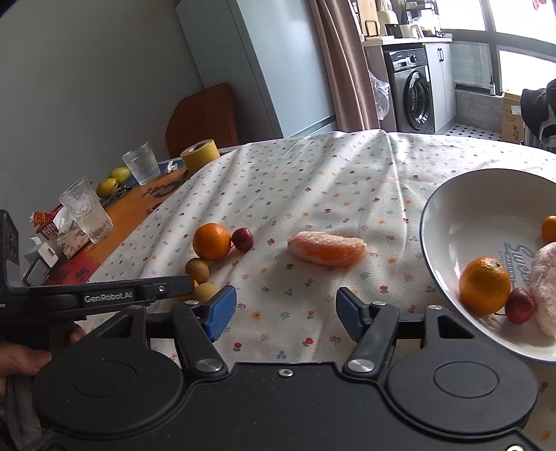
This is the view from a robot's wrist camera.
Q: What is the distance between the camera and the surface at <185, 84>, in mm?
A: 1147 mm
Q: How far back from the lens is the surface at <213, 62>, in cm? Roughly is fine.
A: 100 cm
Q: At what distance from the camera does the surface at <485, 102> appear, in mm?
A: 1691 mm
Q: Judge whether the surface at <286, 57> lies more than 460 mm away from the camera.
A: Yes
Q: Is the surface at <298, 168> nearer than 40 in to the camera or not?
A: Yes
